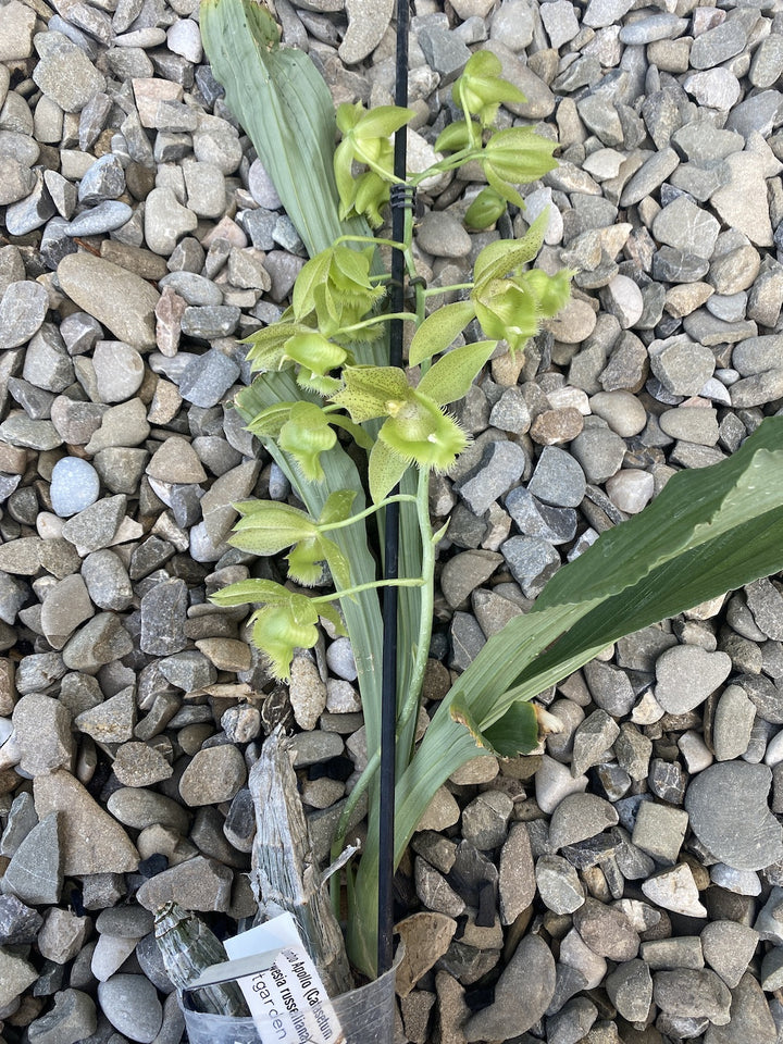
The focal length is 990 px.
Judging by the image, how wide do you think the green orchid flower at [412, 412] is in cm? Reply in plain English.
Around 7.5 cm across.
What's the overall length of the flower stem at [367, 587] in cm? Reply in plain English.
About 4.8 cm, I think.
Can you measure the gray pebble at [558, 479] to the green orchid flower at [412, 412] in cm? Reply in plain English.
~14.0 cm
How wide does the gray pebble at [558, 479] measure in cm? Reply in plain English.
I'd say 2.9 cm.
